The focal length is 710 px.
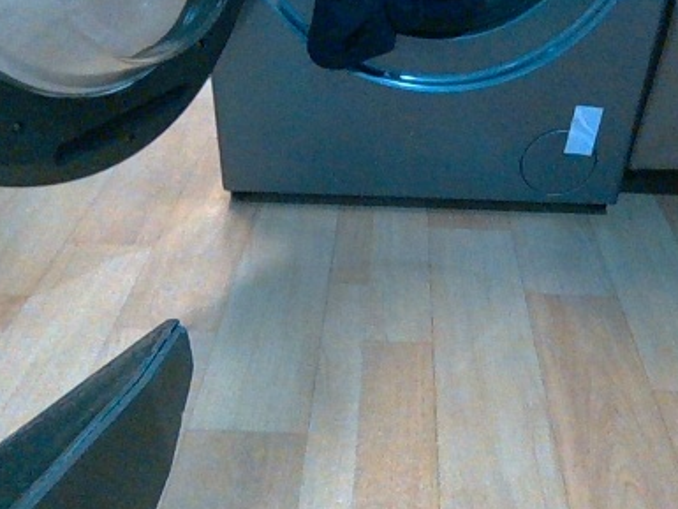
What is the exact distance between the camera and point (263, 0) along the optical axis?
0.94 metres

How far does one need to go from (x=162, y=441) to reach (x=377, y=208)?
3.452ft

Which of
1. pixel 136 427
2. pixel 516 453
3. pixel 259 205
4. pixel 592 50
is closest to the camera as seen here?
pixel 136 427

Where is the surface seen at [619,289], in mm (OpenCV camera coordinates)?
(399, 51, 972)

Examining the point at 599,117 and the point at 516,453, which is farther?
the point at 599,117

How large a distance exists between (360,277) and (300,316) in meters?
0.11

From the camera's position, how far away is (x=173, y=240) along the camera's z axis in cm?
107.0

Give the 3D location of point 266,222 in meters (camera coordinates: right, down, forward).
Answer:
(-0.109, -0.050, 1.103)

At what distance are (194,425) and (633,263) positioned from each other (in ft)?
2.17

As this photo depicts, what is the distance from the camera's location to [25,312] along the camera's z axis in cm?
94.5

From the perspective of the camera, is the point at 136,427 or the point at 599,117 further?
the point at 599,117

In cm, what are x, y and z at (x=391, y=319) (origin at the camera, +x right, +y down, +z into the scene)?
(7.1, 8.5, 92.9)

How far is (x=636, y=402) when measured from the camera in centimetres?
81.1

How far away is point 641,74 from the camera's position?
952 mm

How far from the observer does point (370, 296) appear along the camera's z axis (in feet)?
3.17

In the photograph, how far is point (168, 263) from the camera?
102.2 cm

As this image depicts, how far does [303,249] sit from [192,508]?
43.3 centimetres

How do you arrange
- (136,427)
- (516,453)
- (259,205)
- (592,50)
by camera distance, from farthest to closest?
(259,205) → (592,50) → (516,453) → (136,427)

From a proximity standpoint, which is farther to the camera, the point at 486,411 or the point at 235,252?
the point at 235,252

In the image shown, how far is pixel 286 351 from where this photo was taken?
88.4 cm

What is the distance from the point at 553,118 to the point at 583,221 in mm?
194

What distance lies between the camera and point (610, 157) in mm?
1046

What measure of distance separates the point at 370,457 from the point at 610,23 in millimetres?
643
